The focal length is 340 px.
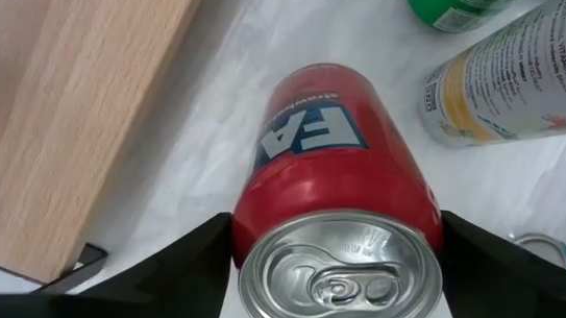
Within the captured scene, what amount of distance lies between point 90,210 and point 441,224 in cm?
14.0

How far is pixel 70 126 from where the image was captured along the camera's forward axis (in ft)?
0.490

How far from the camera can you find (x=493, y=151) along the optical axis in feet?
0.713

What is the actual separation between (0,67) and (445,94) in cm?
21.6

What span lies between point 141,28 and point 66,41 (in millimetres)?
33

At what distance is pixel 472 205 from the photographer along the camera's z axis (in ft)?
0.700

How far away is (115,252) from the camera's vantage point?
0.626 ft

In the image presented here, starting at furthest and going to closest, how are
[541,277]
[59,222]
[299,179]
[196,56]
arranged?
[196,56], [59,222], [299,179], [541,277]

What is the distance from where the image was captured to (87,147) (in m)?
0.149

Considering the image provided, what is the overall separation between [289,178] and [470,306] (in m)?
0.051

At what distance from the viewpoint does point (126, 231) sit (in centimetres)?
19.2

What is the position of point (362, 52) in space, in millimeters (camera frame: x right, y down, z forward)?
(50, -67, 213)

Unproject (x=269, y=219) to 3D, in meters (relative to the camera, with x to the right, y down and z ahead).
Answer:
(-0.003, 0.015, 0.084)

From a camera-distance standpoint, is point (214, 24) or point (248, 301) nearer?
point (248, 301)

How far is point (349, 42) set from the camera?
212 millimetres

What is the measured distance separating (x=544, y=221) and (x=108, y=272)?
0.276 m

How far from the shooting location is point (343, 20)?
21.3 centimetres

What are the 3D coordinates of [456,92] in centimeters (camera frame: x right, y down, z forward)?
(9.2, -3.5, 17.7)

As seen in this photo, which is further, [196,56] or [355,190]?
[196,56]

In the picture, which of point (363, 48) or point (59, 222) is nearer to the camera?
point (59, 222)

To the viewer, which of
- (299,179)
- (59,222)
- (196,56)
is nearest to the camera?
(299,179)

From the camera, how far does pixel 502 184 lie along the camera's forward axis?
8.53 inches

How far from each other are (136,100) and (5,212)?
72mm
